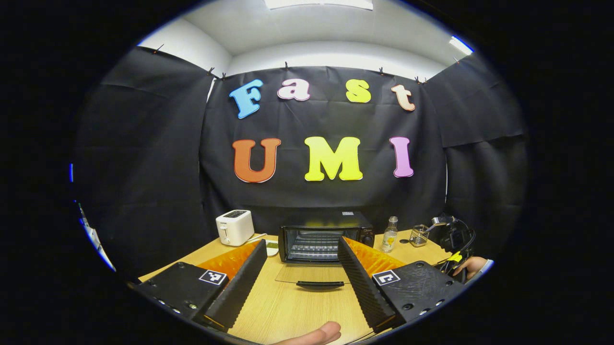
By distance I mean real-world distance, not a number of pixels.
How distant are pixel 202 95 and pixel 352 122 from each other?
3.417 feet

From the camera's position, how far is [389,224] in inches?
20.42

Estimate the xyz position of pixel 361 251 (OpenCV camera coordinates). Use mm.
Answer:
(48, 73, 108)

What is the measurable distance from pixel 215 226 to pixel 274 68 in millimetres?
1407

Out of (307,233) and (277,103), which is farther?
(277,103)

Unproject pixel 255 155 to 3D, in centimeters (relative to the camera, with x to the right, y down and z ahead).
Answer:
(-29.7, -13.7, 87.9)

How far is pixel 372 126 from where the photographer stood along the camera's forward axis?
2.818 feet

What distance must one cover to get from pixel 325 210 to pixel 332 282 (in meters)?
0.527

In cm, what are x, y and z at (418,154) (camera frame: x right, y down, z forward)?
(75.4, -16.3, 81.3)

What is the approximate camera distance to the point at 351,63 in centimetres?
92.2

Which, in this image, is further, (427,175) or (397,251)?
(427,175)

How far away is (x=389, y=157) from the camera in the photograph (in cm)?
81.6

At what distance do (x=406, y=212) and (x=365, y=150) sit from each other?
0.525 metres

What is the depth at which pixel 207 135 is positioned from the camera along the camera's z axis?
83.4 cm

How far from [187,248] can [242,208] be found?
498 millimetres

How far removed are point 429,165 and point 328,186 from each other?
2.346 feet

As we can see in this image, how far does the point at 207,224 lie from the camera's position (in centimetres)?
82.5

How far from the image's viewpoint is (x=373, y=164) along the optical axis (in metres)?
0.830

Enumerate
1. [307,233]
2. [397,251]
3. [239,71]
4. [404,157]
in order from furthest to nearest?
[239,71] → [404,157] → [307,233] → [397,251]

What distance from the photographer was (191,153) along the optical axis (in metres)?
0.728

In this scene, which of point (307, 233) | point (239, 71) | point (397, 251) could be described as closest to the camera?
point (397, 251)

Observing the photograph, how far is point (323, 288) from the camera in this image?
0.321 m

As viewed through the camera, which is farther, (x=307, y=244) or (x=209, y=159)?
(x=209, y=159)
